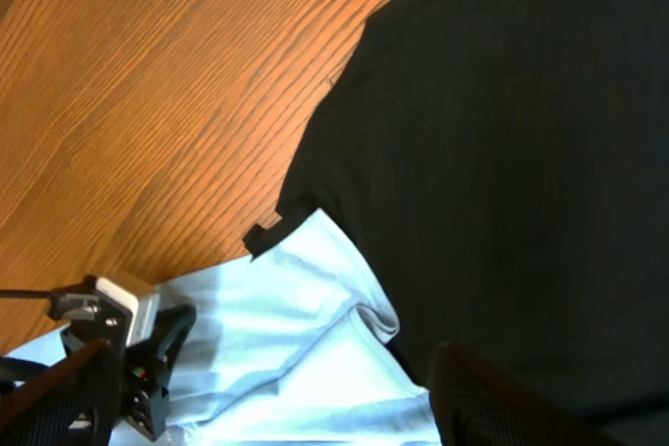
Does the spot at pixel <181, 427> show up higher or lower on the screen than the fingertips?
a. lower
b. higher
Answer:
a.
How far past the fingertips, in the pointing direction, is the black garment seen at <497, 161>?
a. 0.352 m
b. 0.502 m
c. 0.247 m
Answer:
c.
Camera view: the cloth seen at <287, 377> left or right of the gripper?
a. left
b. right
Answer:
b.
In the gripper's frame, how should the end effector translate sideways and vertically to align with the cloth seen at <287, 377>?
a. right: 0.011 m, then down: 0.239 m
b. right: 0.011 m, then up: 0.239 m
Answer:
a.
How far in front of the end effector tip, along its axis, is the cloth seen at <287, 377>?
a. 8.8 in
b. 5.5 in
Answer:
a.
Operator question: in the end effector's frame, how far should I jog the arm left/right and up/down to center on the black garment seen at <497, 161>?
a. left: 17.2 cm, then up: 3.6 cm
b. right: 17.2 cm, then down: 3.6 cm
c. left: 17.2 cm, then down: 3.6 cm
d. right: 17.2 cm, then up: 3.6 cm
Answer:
b.
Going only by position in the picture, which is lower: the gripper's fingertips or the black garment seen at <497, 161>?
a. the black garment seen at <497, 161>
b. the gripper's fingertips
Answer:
b.
